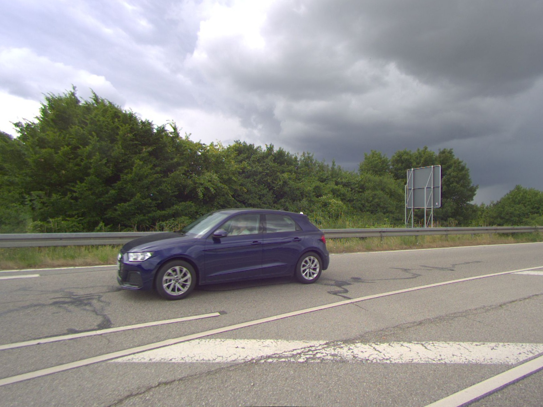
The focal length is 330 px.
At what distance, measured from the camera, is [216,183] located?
17.8 meters

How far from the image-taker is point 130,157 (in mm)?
14572

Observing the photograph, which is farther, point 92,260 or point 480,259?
point 480,259

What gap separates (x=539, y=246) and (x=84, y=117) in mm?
19627

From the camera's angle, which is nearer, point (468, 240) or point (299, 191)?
point (468, 240)

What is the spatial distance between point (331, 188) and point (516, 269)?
672 inches

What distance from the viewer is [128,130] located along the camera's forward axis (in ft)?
52.1

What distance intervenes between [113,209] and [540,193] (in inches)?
1553

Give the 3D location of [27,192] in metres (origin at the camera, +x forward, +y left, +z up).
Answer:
(14.18, 10.16, 0.45)

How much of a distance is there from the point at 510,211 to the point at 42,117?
132 feet

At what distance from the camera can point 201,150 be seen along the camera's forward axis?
58.1 ft

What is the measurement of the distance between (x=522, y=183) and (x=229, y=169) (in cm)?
3510

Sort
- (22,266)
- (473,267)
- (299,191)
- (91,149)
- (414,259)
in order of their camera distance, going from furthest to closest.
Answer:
(299,191) > (91,149) > (414,259) > (473,267) > (22,266)

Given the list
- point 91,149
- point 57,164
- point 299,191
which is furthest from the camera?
point 299,191

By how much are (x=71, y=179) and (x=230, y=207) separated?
25.6ft

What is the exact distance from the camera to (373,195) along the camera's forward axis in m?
26.7

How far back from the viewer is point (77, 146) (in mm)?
14655

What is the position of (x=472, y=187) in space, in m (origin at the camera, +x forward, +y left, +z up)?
(30.95, -18.90, 1.46)

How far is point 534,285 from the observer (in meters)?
6.52

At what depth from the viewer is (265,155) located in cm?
2573

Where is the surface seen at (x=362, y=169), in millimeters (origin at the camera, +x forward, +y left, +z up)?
(33903, -9333, 3333)

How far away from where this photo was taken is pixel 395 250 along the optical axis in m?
11.2
